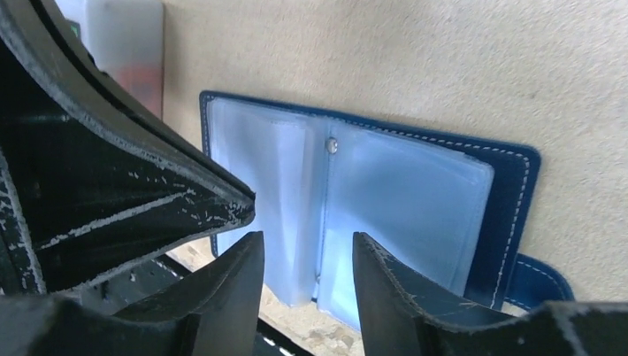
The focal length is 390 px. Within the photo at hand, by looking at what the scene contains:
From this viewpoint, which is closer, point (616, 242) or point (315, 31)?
point (616, 242)

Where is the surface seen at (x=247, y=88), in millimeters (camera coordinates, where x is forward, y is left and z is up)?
(189, 33, 44)

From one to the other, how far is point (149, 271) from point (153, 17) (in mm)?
185

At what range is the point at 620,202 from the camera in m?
0.120

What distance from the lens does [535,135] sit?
0.128m

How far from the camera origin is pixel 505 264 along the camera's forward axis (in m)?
0.143

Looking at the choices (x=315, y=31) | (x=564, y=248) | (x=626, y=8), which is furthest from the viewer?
(x=315, y=31)

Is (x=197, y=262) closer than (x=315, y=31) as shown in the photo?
No

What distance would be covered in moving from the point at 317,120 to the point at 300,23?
42mm

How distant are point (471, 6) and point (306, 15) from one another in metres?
0.066

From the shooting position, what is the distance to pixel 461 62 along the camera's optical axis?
0.133 meters

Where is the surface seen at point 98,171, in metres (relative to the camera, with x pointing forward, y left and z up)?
(0.119, 0.067, 0.002)

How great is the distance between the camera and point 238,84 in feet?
0.628

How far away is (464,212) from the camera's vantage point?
0.134 m

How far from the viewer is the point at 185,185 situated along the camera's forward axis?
13.9 cm

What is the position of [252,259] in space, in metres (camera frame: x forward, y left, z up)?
(0.116, 0.019, -0.024)

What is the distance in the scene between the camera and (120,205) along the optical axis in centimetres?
12.8

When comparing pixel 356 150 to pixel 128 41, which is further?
pixel 128 41

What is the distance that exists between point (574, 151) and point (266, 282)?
0.148 meters

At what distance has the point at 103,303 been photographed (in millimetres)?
339

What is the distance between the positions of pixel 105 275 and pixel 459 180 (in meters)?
0.128

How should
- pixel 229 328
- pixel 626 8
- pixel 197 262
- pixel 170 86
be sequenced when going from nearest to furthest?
pixel 229 328 < pixel 626 8 < pixel 170 86 < pixel 197 262
